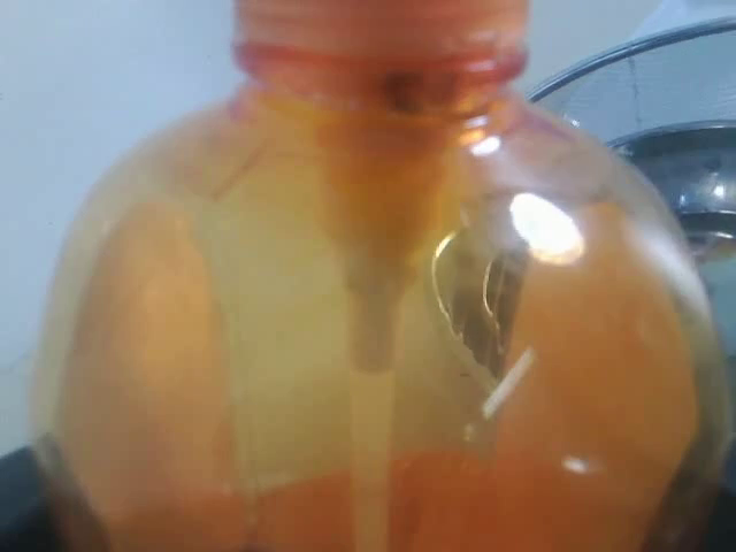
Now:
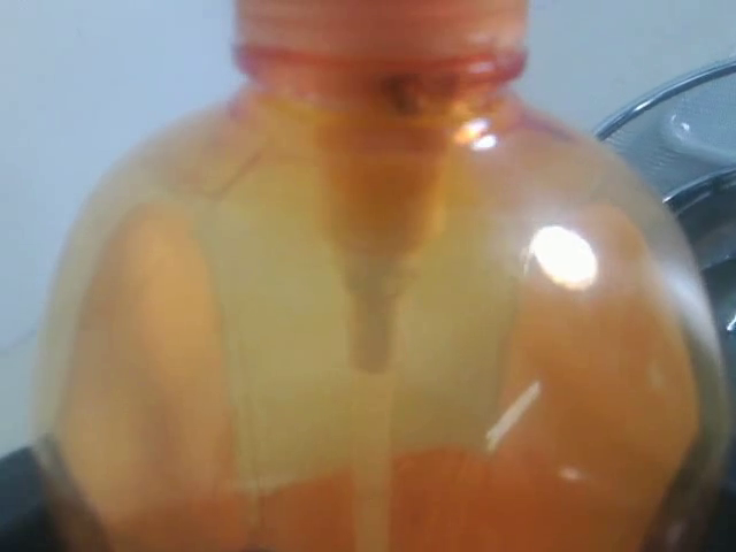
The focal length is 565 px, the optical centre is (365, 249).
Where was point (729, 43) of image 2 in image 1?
[616, 43]
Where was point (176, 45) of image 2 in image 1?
[96, 89]
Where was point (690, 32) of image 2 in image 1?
[582, 38]
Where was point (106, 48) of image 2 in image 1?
[26, 99]
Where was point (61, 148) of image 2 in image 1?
out of view
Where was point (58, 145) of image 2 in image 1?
out of view
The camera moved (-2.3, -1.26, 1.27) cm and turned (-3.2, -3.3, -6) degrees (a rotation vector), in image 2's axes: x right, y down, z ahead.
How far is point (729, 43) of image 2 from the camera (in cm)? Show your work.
In image 1: (616, 43)
Lens distortion: small
With the camera's turn undone = (616, 43) rotated by (3.2, 3.3, 6) degrees = (685, 31)
Disparity in x = 685 − 729 = -44 px
Pixels from centre = 685 − 365 = 320 px
Depth = (focal length × move right − pixels from centre × move ahead) ÷ disparity = (565 × (-2.3) − 320 × 1.27) ÷ (-44) = (-1299.5 − 406.4) ÷ (-44) = -1705.9 ÷ (-44) = 38.8 cm
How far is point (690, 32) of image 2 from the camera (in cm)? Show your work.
In image 1: (582, 38)
Lens distortion: small
With the camera's turn undone = (582, 38) rotated by (3.2, 3.3, 6) degrees = (649, 22)
Disparity in x = 649 − 690 = -41 px
Pixels from centre = 649 − 365 = 284 px
Depth = (focal length × move right − pixels from centre × move ahead) ÷ disparity = (565 × (-2.3) − 284 × 1.27) ÷ (-41) = (-1299.5 − 360.68) ÷ (-41) = -1660.18 ÷ (-41) = 40.5 cm
